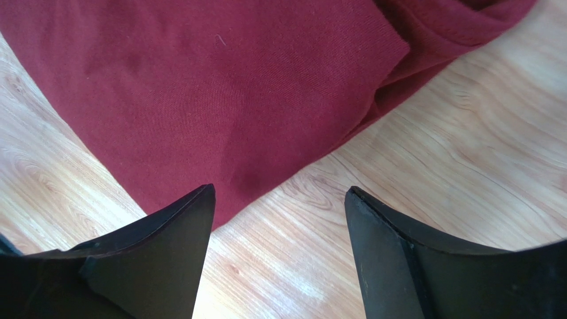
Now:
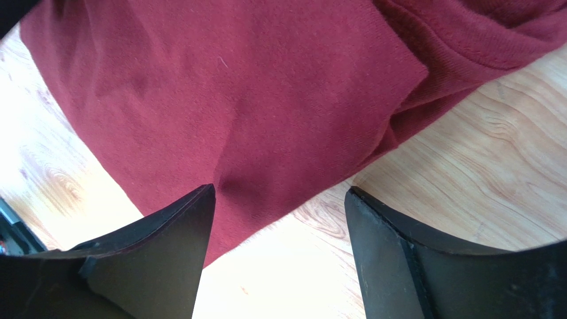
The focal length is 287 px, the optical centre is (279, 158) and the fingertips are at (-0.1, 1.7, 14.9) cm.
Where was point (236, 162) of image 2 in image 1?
[231, 137]
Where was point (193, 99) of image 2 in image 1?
[190, 76]
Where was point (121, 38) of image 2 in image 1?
[112, 16]
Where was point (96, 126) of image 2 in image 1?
[84, 105]
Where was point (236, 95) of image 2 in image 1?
[233, 72]
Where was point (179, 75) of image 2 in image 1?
[175, 52]
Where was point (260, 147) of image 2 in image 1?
[255, 122]
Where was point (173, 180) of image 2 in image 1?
[165, 158]
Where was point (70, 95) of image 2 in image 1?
[52, 74]
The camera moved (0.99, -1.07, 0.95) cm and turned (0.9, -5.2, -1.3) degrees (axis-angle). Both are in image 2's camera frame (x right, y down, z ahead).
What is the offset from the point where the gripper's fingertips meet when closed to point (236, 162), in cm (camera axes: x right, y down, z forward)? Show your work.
In image 1: (231, 137)
Lens distortion: small
Corrected for the turn = (231, 137) rotated by (-0.9, 5.2, 1.3) degrees = (258, 141)
Disparity in x = 258 - 236 = 22 px
Pixels from centre = 258 - 279 = -21 px
Depth = (focal length · move right - pixels from centre · move ahead) / disparity = (287 · 0.99 - (-21) · 0.95) / 22 = (284.13 - (-19.95)) / 22 = 304.08 / 22 = 13.8 cm
Right of the camera = (x - centre x) · depth / focal length = (236 - 279) · 13.8 / 287 = -2.1 cm
Down from the camera = (y - centre y) · depth / focal length = (162 - 158) · 13.8 / 287 = 0.2 cm
Offset = (right, down, depth) - fingertips = (-2.1, 0.2, 13.8) - (-0.1, 1.7, 14.9) = (-2.0, -1.5, -1.1) cm
Is that point where the fingertips would close? no
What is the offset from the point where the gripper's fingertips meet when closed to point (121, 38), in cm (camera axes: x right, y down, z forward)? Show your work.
In image 1: (112, 16)
Lens distortion: small
Corrected for the turn = (112, 16) rotated by (-0.9, 5.2, 1.3) degrees = (149, 25)
Disparity in x = 149 - 121 = 28 px
Pixels from centre = 149 - 279 = -130 px
Depth = (focal length · move right - pixels from centre · move ahead) / disparity = (287 · 0.99 - (-130) · 0.95) / 28 = (284.13 - (-123.5)) / 28 = 407.63 / 28 = 14.6 cm
Right of the camera ≈ -8.2 cm
Down from the camera ≈ -6.2 cm
Offset = (right, down, depth) - fingertips = (-8.2, -6.2, 14.6) - (-0.1, 1.7, 14.9) = (-8.1, -7.9, -0.3) cm
Is that point where the fingertips would close? no
